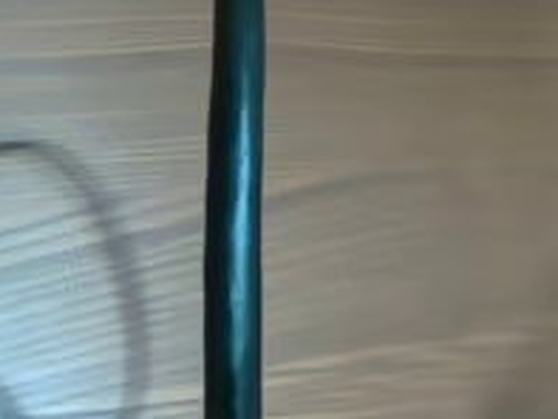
camera depth of point (414, 304): 64cm
3D distance between point (89, 38) and point (4, 125): 8cm
viewer distance to point (349, 26): 69cm
measured depth of point (528, 49): 76cm
point (4, 125) depth: 55cm
viewer distance to point (89, 38): 59cm
depth of point (128, 32): 60cm
point (414, 148) depth estimate: 68cm
